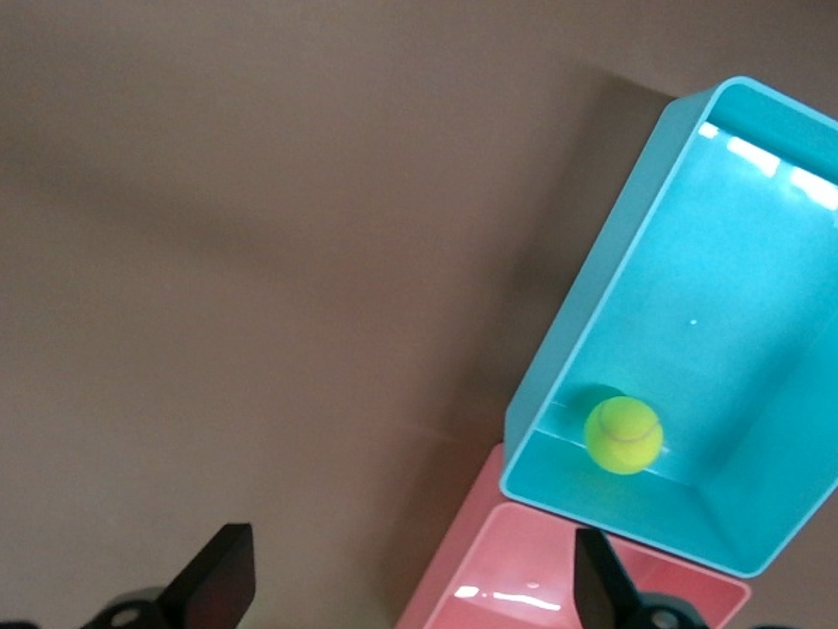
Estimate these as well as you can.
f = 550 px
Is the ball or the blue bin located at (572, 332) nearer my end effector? The blue bin.
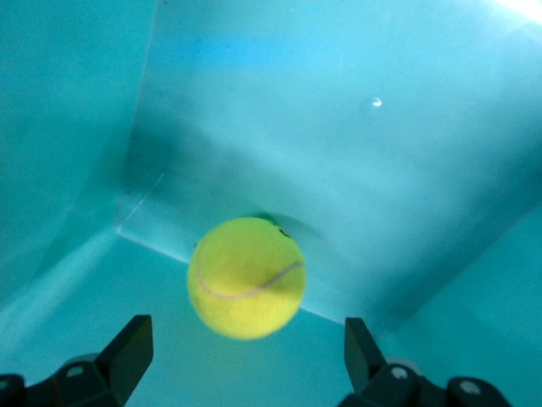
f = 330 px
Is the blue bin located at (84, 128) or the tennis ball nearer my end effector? The tennis ball.
